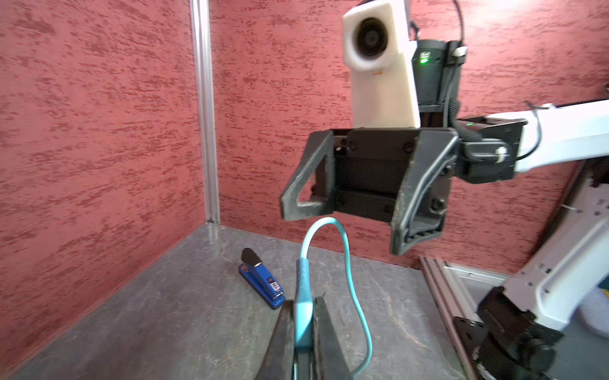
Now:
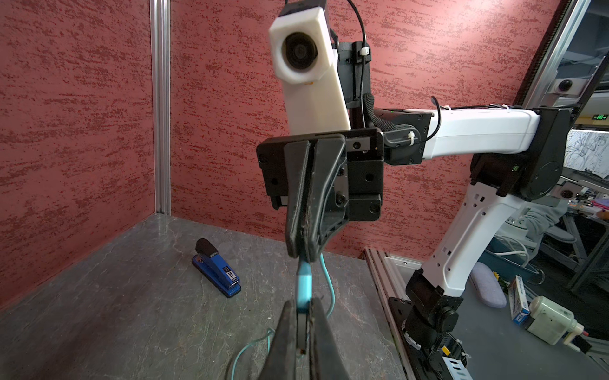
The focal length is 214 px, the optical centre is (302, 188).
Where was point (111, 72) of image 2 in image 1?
[163, 97]
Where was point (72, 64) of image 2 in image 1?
[132, 96]
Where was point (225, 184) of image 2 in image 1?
[267, 192]
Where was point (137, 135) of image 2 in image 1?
[188, 151]
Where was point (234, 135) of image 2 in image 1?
[273, 143]
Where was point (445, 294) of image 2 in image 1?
[538, 321]
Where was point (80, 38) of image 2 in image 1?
[136, 71]
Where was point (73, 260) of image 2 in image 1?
[141, 268]
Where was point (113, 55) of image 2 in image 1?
[164, 82]
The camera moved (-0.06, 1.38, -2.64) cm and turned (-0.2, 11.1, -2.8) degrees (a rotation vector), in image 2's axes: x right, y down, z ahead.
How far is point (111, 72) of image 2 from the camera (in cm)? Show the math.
Match in image 1: (163, 97)
Lens distortion: small, but non-square pixels can throw off triangulation
Estimated depth ≈ 48.2 cm
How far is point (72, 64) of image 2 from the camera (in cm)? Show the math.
Match in image 1: (132, 96)
Lens distortion: small, but non-square pixels can throw off triangulation
Estimated depth ≈ 40.4 cm
